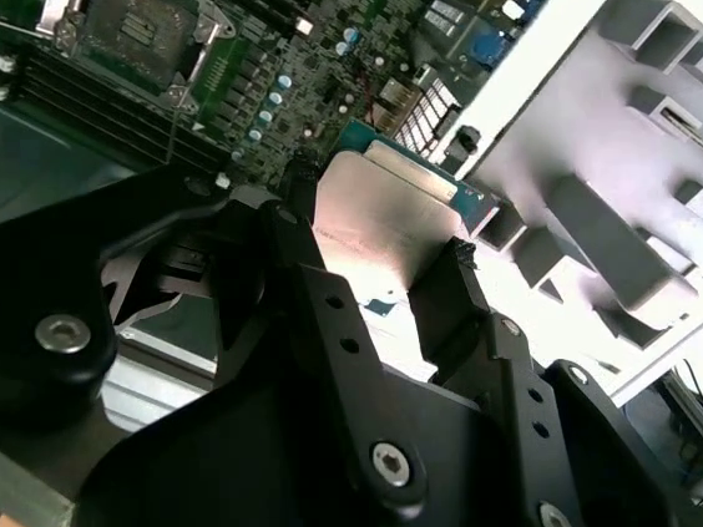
Tell me the distance from the viewpoint to the surface at (234, 354).
A: 10 cm
B: 6 cm
C: 4 cm
Answer:
A
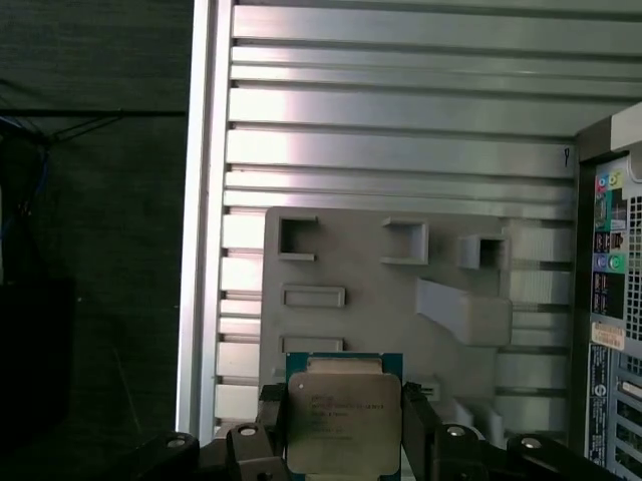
Tell me the distance from the viewpoint to the surface at (543, 425).
A: 21 cm
B: 37 cm
C: 12 cm
D: 7 cm
Answer:
B
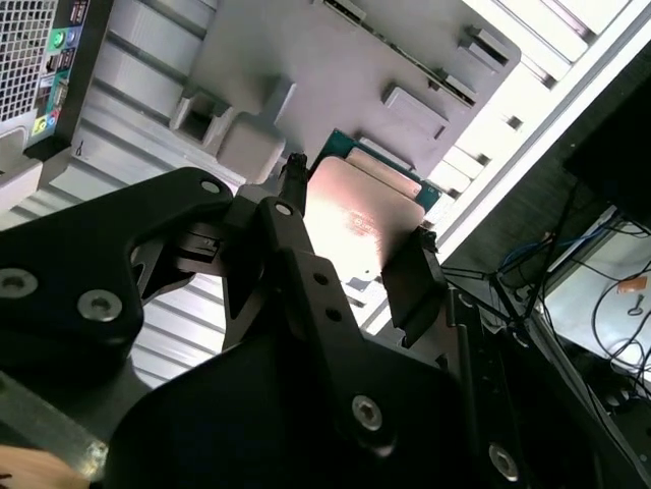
Tell me the distance from the viewpoint to the surface at (377, 304).
A: 45 cm
B: 29 cm
Answer:
A
